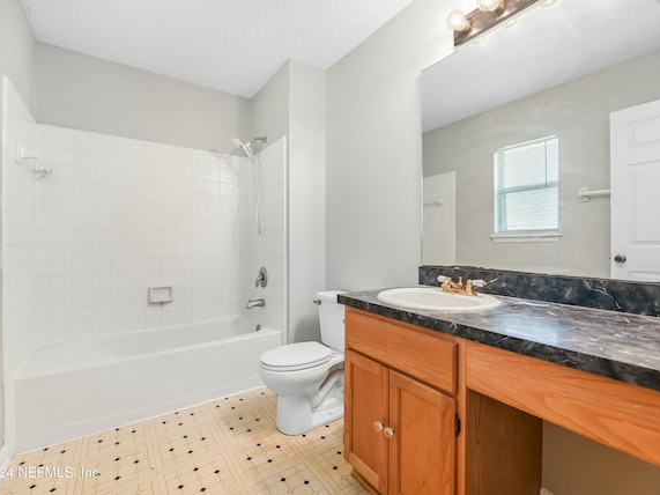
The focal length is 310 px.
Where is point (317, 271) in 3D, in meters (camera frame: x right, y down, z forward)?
(-0.10, 0.19, 2.45)

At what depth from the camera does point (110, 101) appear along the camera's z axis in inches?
95.1

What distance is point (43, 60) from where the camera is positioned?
2192 millimetres

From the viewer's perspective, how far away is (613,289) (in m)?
0.99

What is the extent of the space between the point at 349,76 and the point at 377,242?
1.19 metres

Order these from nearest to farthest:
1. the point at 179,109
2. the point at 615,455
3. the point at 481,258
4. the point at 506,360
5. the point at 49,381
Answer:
the point at 506,360
the point at 615,455
the point at 481,258
the point at 49,381
the point at 179,109

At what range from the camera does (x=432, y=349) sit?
3.09 ft

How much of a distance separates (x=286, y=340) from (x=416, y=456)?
148 cm

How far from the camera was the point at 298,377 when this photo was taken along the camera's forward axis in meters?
1.66

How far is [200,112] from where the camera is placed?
108 inches

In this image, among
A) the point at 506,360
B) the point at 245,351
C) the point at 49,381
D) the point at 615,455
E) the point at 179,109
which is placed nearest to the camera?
the point at 506,360

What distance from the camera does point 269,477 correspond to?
141cm

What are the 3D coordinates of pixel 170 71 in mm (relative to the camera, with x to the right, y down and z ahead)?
(-1247, -1382, 2501)

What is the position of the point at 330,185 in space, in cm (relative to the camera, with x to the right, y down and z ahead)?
(0, -48, 242)

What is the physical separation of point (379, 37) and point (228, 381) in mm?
2446

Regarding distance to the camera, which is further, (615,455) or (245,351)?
(245,351)

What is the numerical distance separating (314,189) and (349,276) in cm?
75

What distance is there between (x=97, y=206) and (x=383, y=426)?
2472 millimetres

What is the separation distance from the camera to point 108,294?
2.40 metres

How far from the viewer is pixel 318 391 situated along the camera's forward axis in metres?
1.88

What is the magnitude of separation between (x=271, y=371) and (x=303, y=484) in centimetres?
51

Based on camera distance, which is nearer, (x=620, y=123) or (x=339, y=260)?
(x=620, y=123)
